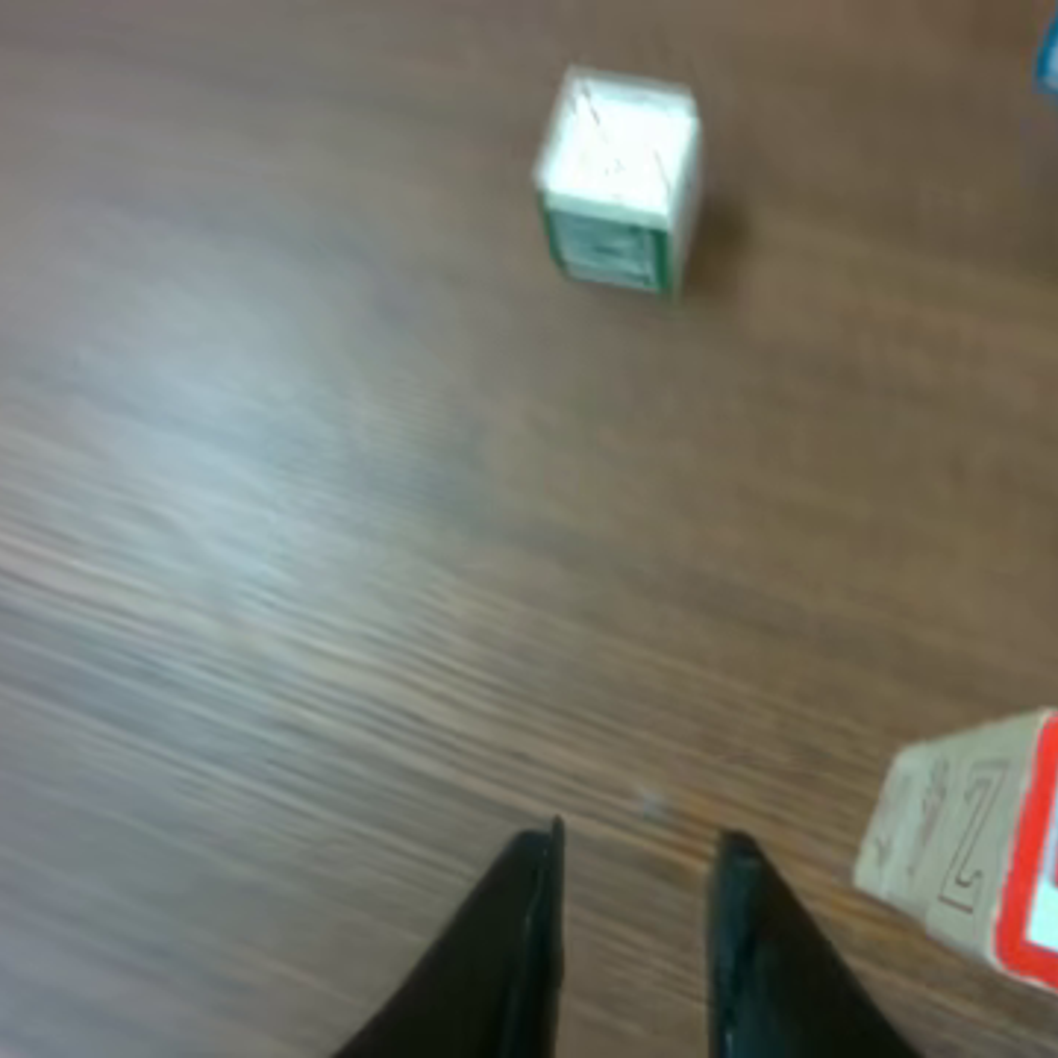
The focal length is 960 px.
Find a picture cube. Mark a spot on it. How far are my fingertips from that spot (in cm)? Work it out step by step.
Where the fingertips would meet: pixel (632, 877), depth ~ 9.5 cm
Picture cube: pixel (621, 160), depth ~ 20.7 cm
Ahead = object depth - fingertip depth = 20.7 - 9.5 = 11.2 cm
Right of the fingertips ~ -0.3 cm
Down from the fingertips ~ -11.4 cm
Distance = sqrt(ahead**2 + right**2 + down**2) = sqrt(11.2**2 + (-0.3)**2 + (-11.4)**2) = 16.0 cm
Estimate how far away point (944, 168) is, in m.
0.24
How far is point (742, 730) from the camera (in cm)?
20.1
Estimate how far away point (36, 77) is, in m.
0.26
